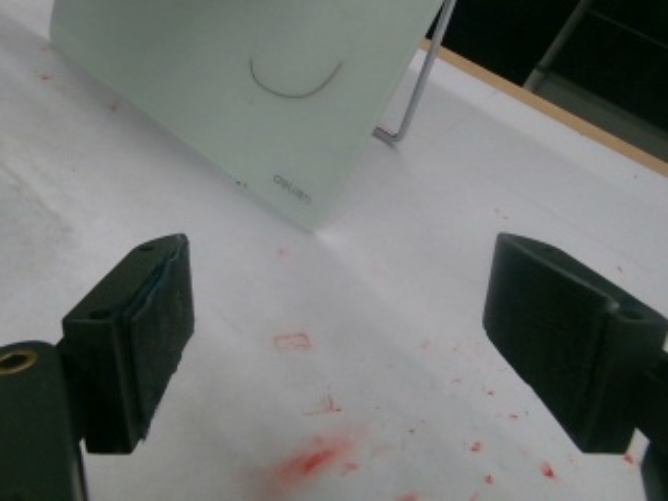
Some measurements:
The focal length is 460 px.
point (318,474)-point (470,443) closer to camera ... point (318,474)
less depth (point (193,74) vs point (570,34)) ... point (193,74)
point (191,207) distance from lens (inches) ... 8
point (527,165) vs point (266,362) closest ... point (266,362)
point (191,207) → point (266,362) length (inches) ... 3
